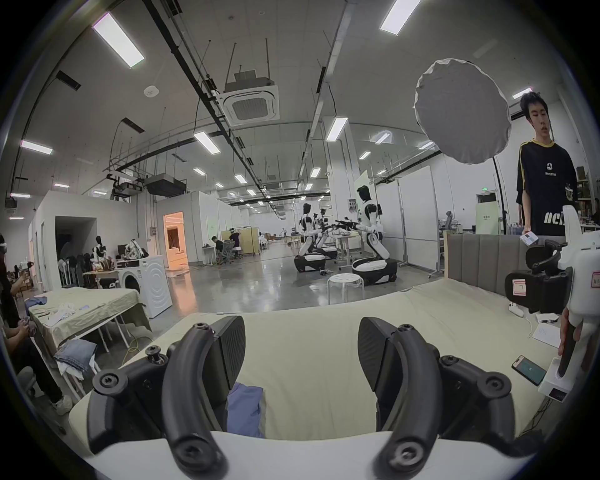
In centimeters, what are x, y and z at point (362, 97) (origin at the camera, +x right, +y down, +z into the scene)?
(204.5, -477.1, 438.5)

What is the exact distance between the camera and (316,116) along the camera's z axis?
4317 millimetres

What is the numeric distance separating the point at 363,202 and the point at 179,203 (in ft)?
23.543

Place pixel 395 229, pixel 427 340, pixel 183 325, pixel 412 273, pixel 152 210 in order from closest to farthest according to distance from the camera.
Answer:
pixel 427 340 → pixel 183 325 → pixel 412 273 → pixel 395 229 → pixel 152 210

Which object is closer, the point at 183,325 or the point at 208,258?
the point at 183,325

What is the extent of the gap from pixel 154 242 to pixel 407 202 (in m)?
8.772

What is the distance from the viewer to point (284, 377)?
482 millimetres

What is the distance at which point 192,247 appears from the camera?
648.9cm

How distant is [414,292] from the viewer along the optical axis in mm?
1027

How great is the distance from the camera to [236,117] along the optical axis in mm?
2745

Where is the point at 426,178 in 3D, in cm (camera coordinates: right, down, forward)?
(208.1, -103.4, 233.7)

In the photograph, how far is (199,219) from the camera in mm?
6470

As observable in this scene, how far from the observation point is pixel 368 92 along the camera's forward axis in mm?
4085

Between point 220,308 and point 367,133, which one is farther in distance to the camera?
point 367,133

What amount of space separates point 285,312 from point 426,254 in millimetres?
2843

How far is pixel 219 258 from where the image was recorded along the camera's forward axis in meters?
6.452

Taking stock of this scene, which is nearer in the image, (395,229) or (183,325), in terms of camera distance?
(183,325)

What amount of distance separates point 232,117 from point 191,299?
348.7 centimetres

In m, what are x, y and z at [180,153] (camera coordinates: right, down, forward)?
(-5.416, -3.958, 6.230)

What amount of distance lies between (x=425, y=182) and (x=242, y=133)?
22.357 ft

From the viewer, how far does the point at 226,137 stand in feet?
12.804

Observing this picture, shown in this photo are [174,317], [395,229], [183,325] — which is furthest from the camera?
[395,229]

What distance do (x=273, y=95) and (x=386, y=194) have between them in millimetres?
3193
